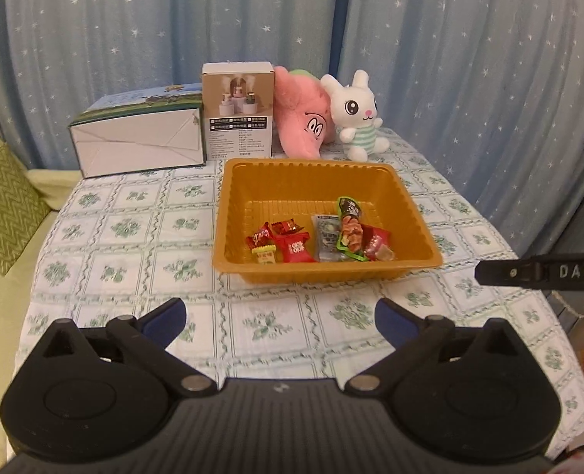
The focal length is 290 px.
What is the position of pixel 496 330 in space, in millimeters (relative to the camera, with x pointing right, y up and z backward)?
(67, -31, -73)

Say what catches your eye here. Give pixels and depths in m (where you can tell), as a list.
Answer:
- white flat box (139,142): 0.460 m
- green cushion (7,203)
- orange plastic tray (308,176): 0.441 m
- grey sachet (326,238): 0.380 m
- pink plush (302,116): 0.533 m
- white bunny plush (358,115): 0.515 m

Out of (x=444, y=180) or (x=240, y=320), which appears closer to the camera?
(x=240, y=320)

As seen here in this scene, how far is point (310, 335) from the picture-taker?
0.305 m

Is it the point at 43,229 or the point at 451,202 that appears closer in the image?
the point at 451,202

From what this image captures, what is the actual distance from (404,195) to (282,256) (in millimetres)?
198

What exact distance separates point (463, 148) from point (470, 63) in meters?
0.290

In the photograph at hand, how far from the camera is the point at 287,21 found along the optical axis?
562 millimetres

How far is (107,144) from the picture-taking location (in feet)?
1.451

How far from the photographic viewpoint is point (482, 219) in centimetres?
48.5

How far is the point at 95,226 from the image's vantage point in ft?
1.260

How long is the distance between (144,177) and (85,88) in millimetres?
588

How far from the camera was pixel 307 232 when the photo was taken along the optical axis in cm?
38.1

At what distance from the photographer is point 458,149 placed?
0.815m

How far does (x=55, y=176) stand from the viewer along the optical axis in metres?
0.781

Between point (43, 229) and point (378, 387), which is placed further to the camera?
point (43, 229)

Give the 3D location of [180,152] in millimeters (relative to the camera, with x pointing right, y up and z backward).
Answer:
(-210, 159, -497)

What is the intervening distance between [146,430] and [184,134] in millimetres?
516
